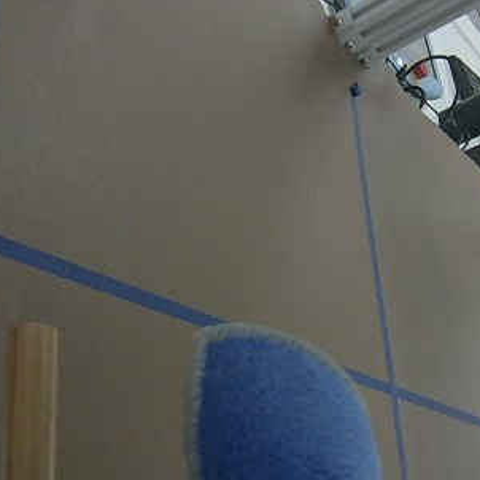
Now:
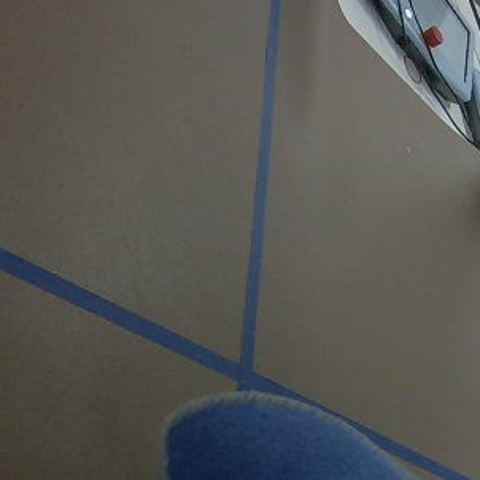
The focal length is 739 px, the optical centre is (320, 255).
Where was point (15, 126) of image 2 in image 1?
out of view
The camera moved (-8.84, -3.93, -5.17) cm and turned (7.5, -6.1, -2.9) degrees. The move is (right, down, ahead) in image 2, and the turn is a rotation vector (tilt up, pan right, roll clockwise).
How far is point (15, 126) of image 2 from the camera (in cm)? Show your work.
Same point in image 1: out of view, so can't triangulate
Estimated depth ≈ 34.9 cm
